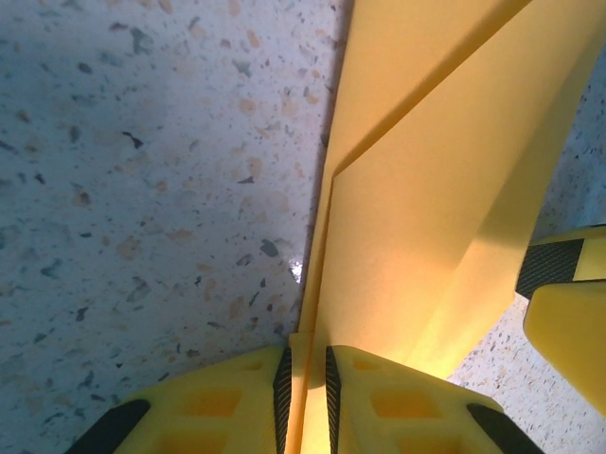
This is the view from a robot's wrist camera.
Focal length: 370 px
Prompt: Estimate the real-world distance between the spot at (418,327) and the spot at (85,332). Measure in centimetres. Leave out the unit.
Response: 9.0

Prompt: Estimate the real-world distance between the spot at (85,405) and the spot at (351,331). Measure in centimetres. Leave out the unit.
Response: 6.2

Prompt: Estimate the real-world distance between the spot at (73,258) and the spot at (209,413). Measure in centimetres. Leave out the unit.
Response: 3.8

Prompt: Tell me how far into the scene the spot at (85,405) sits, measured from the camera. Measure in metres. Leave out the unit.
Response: 0.071

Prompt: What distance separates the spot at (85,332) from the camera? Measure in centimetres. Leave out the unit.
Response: 6.7

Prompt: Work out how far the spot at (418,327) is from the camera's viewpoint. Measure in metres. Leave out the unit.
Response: 0.115

